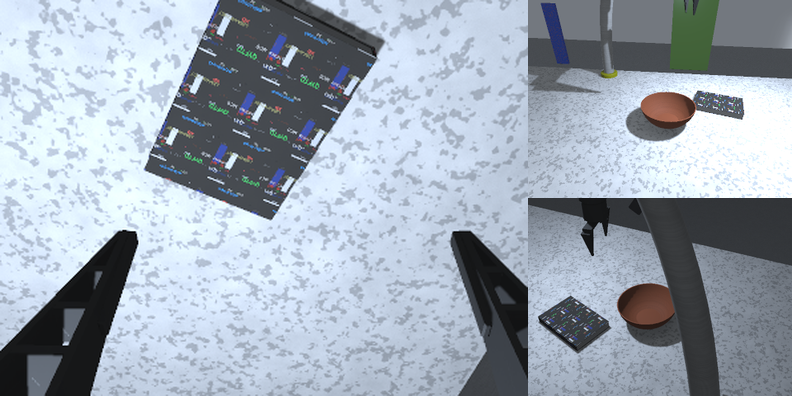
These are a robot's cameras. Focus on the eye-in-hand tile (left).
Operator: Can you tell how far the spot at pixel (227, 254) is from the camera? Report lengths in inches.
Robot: 24.9 inches
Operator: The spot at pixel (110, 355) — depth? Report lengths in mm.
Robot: 748 millimeters
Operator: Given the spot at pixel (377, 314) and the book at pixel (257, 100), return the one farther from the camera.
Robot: the spot at pixel (377, 314)
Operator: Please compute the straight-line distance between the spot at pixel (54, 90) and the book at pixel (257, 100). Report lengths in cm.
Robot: 18.3 centimeters
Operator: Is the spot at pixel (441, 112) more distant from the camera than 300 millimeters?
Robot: yes
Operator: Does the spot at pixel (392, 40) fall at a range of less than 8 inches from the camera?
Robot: no
